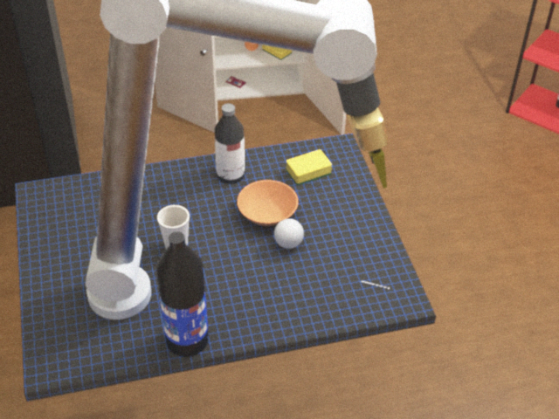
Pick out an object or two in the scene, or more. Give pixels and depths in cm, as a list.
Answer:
- bottle (230,147): 207.6 cm
- ball (288,233): 196.8 cm

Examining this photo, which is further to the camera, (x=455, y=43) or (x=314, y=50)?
(x=455, y=43)

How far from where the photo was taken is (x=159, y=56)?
364.5cm

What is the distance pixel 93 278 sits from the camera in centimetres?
178.7

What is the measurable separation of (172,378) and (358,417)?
24.22 inches

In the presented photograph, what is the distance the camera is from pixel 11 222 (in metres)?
3.368

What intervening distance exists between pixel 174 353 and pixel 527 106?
2567 millimetres

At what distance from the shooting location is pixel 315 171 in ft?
7.070

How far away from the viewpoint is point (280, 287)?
6.343ft

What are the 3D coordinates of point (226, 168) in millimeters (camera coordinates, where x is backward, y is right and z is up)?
(-2126, -127, 98)

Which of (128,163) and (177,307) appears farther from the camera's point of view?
(177,307)

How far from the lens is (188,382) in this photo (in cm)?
287.1

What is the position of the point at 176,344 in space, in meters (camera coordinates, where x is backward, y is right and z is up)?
(-1.776, -0.206, -0.271)

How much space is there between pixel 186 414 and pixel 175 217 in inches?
40.30

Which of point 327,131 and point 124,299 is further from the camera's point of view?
point 327,131

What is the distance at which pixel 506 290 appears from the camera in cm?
316.0

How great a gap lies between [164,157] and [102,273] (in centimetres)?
189.5

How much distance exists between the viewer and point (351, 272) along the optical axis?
1.966 m
